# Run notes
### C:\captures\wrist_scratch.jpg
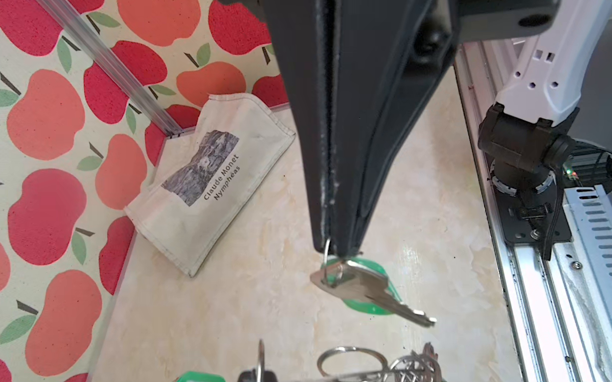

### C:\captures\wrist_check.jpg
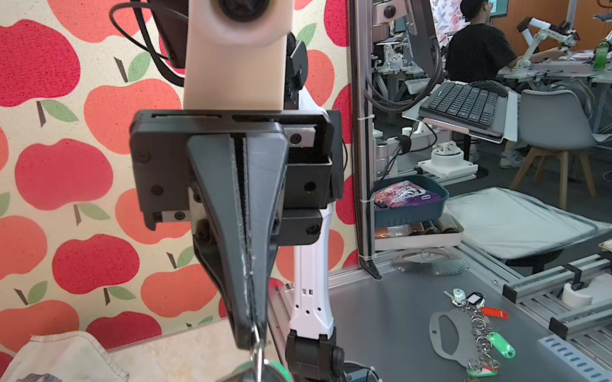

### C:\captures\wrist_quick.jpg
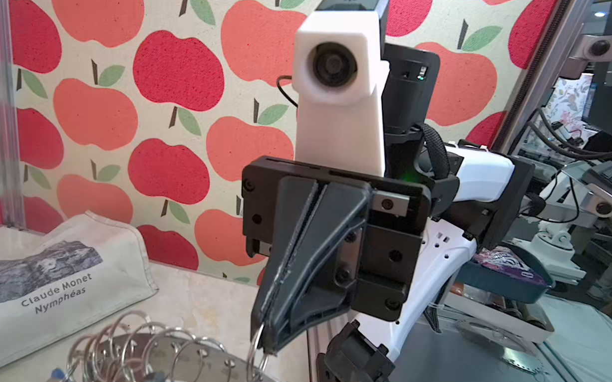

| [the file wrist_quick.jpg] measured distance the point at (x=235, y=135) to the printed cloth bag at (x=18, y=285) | 451 mm. |
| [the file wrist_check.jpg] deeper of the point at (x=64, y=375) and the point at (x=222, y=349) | The point at (x=222, y=349). |
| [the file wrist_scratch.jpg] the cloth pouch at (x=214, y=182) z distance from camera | 649 mm. |
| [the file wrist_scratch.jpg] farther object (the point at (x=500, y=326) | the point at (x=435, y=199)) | The point at (x=435, y=199). |
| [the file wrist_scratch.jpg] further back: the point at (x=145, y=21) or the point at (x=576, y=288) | The point at (x=145, y=21). |
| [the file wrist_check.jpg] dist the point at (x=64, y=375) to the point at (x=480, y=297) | 861 mm. |
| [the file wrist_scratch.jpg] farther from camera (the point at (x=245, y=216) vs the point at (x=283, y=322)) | The point at (x=245, y=216). |
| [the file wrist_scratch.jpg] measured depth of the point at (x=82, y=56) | 714 mm. |
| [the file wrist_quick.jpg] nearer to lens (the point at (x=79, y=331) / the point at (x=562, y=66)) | The point at (x=79, y=331). |
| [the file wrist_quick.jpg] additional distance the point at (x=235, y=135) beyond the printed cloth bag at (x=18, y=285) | 241 mm. |
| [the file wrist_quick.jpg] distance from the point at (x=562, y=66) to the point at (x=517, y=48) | 78 mm. |
